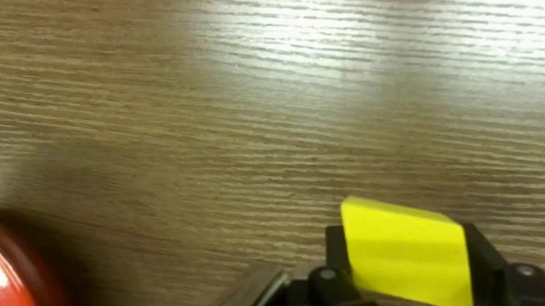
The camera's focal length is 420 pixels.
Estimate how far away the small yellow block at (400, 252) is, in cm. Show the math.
Actual size ≈ 4.3 cm
Edge pixels: (345, 241), (469, 266)
Size in the image = √((469 - 345)² + (266 - 241)²) = 126 px
Depth = focal length × actual size / size in the image = 420 × 4.3 / 126 = 14.3 cm
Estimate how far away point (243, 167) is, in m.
0.195
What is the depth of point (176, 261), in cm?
20.5
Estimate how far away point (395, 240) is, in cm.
14.5
